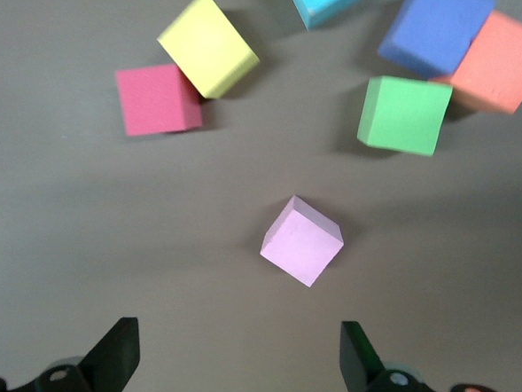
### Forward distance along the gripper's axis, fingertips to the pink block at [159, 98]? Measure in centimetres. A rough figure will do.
17 centimetres.

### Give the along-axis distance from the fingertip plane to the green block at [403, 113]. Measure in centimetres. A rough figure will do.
15 centimetres.

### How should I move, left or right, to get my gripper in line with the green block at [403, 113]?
Right.

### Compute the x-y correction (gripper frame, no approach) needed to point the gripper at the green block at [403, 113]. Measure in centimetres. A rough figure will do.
Right by 13 centimetres and up by 13 centimetres.

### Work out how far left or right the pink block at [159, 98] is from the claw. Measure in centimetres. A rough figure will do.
Left by 9 centimetres.

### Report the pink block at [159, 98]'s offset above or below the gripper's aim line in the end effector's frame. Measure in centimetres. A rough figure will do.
Up by 15 centimetres.

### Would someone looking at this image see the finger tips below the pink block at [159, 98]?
Yes.

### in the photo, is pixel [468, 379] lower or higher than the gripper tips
Lower.

